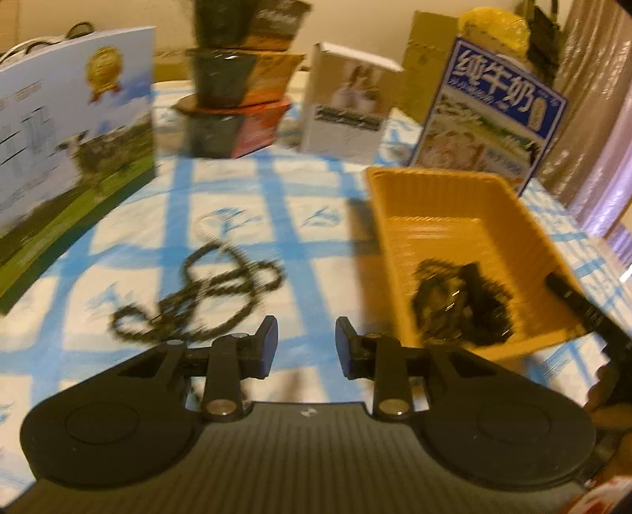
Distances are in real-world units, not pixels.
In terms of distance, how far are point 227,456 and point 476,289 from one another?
0.270 m

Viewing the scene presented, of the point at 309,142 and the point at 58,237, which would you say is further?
the point at 309,142

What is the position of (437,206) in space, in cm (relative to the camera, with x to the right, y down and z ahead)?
(17.9, -6.0, 37.5)

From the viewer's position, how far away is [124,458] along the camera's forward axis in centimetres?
3.7

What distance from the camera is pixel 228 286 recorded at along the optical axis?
0.830ft

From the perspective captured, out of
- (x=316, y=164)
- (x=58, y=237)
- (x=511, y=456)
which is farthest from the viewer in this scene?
(x=316, y=164)

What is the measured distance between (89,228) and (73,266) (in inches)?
2.17

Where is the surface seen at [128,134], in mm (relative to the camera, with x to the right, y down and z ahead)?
(-200, -130, 267)

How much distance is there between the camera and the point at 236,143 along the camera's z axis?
0.401 metres

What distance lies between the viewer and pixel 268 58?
330 mm

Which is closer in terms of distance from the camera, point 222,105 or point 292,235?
point 292,235

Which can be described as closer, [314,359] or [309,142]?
[314,359]

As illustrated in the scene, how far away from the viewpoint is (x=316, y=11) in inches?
34.62

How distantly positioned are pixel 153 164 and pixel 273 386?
0.991ft

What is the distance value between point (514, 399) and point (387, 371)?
37mm

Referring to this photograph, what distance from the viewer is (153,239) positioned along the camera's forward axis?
27.1 cm

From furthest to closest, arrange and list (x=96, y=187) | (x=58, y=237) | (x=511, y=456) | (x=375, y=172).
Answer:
1. (x=375, y=172)
2. (x=96, y=187)
3. (x=58, y=237)
4. (x=511, y=456)

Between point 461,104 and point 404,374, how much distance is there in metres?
0.497

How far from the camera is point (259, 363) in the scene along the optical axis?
88 millimetres

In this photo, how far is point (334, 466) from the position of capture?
0.140 feet

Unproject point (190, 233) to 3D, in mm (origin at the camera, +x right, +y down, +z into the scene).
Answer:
(-121, -17, 290)

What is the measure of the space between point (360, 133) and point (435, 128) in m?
0.142

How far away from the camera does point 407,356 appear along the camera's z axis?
0.290 ft
